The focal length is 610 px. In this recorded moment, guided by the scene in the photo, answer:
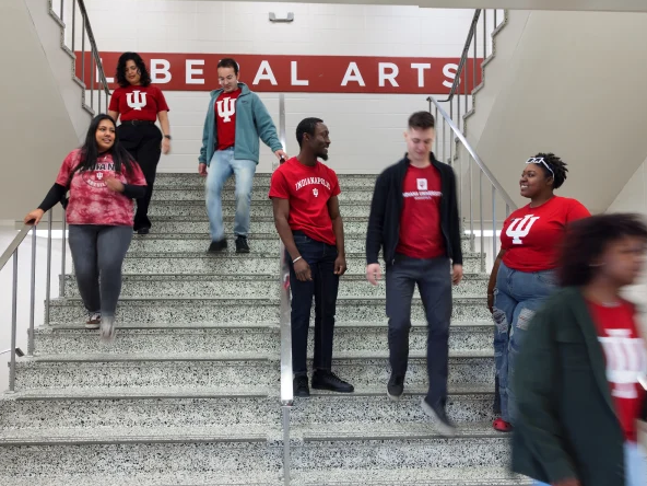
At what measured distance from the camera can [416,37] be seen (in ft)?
22.3

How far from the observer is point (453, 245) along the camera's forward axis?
2677 millimetres

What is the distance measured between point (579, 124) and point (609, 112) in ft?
0.70

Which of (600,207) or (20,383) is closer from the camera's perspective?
(20,383)

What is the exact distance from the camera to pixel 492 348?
341 cm

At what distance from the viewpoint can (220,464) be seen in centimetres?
259

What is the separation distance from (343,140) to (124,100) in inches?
119

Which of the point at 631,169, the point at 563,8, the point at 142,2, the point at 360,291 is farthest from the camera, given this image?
the point at 142,2

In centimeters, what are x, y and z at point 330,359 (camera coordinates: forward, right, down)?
(297, 3, 56)

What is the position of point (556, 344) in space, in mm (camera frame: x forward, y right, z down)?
(1270, 478, 207)

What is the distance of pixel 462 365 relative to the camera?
3158 millimetres

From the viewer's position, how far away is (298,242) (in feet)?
9.54

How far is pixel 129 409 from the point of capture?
111 inches

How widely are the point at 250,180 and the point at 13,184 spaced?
7.66 feet

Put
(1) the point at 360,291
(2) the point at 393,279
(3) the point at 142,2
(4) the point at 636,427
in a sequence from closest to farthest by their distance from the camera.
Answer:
(4) the point at 636,427, (2) the point at 393,279, (1) the point at 360,291, (3) the point at 142,2

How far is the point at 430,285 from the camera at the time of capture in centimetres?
263

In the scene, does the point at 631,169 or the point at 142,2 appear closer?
the point at 631,169

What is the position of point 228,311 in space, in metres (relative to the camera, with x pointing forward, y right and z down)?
(3.51, -0.55, 0.39)

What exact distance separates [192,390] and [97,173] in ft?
3.89

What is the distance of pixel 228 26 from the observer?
260 inches

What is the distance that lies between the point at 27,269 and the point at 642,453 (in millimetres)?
6661

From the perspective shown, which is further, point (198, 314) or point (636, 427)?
point (198, 314)

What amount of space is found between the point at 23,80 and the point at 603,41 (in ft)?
12.8
